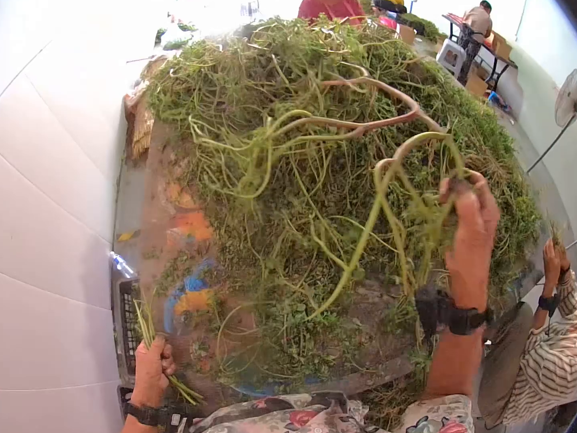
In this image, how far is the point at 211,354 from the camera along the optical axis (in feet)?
1.251

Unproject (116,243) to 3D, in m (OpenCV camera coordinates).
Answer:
(-1.011, 0.155, 1.200)

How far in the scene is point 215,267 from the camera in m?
0.457

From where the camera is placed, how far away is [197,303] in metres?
0.422

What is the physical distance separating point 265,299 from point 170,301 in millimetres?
184

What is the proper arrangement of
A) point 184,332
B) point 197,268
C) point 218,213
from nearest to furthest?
point 184,332 → point 197,268 → point 218,213

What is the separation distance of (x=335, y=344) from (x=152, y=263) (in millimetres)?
401

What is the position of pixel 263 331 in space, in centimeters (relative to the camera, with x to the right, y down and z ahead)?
(-3.8, 19.7, 38.9)

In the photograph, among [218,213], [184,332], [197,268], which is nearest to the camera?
[184,332]

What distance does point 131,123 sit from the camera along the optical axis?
1.609 metres

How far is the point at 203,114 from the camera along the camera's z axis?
1.754ft

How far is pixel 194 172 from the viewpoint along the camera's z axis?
551 millimetres

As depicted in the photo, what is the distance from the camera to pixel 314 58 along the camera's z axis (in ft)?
1.223

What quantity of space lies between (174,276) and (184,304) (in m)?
0.060

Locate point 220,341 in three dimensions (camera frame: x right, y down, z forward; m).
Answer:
(-0.115, 0.223, 0.386)

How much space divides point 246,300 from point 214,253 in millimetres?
116

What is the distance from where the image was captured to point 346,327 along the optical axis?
0.424 metres

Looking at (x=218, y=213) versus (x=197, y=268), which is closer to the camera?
(x=197, y=268)

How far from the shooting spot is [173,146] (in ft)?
1.921

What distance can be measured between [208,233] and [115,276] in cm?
105.7

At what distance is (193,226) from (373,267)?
1.247 feet

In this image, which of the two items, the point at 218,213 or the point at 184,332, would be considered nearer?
the point at 184,332
